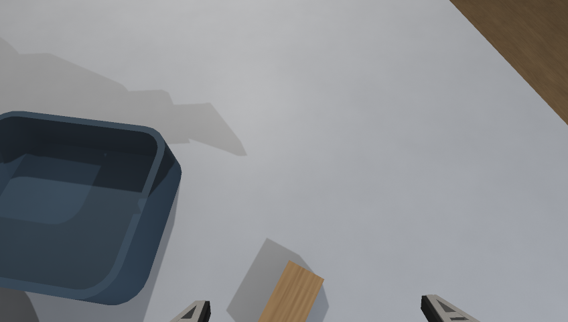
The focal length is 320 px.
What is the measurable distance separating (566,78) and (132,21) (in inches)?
57.83

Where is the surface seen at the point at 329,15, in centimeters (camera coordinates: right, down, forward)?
(5.2, -16.6, 36.9)

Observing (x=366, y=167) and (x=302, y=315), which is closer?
(x=302, y=315)

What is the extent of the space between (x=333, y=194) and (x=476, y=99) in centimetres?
17.4

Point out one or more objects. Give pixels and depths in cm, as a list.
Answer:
- block (292, 295): 21.5 cm
- tray (81, 205): 25.9 cm

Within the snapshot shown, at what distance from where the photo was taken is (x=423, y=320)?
221 mm

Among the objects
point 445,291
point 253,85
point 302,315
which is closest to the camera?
point 302,315

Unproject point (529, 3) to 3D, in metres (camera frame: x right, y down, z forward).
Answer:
(1.053, -0.674, 1.386)

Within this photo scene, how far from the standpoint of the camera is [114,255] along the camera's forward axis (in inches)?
9.46

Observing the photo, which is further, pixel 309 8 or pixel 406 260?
pixel 309 8

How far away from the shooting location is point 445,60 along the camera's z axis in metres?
0.335

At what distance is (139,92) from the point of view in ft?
1.042

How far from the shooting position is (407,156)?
281 millimetres

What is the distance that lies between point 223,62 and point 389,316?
27.4 cm

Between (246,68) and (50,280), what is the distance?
24.4cm

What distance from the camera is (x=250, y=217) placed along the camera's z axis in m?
0.256

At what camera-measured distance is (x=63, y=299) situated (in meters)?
0.229

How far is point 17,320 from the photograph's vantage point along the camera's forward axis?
22.3 cm
